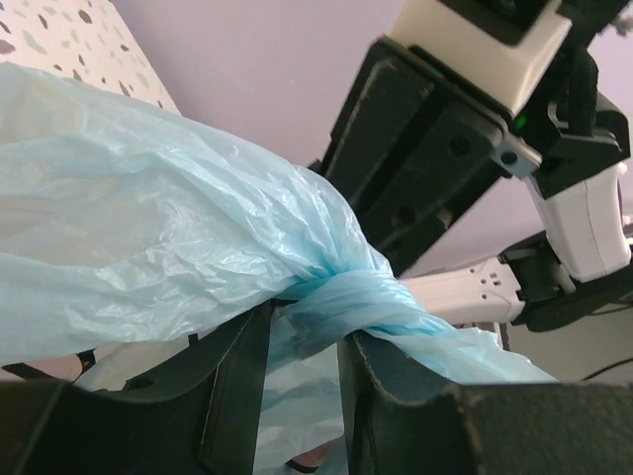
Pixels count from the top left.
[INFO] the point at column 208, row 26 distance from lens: 53.5 cm
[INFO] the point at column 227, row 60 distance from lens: 56.1 cm
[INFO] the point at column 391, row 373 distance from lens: 7.9 cm
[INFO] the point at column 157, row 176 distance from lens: 10.6 cm
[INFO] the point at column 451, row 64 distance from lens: 13.8 cm
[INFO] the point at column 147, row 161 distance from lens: 10.4 cm
